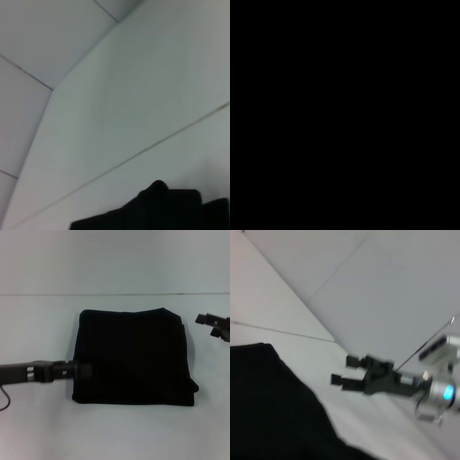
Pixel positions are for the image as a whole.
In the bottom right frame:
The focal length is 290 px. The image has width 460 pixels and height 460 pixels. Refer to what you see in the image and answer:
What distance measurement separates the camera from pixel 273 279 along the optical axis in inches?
34.81

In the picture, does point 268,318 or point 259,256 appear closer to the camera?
point 268,318

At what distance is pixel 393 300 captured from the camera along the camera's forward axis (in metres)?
0.872

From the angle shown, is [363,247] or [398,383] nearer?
[398,383]

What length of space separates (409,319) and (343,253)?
0.293 metres

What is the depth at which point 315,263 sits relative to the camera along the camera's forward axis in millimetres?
947

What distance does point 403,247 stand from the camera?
2.820 feet

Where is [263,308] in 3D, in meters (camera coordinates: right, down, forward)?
(-0.183, -0.083, 0.653)

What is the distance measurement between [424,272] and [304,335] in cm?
38.9

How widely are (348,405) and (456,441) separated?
0.422m

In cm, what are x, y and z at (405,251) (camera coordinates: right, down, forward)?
(17.3, -27.1, 85.9)

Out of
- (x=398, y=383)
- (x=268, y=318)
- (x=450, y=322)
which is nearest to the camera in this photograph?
(x=398, y=383)

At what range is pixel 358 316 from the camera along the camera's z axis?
0.907 metres

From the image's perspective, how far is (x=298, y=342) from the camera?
2.186 ft

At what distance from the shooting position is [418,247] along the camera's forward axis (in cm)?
84.6

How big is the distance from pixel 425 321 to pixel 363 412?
0.347 metres

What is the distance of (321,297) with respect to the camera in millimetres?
944

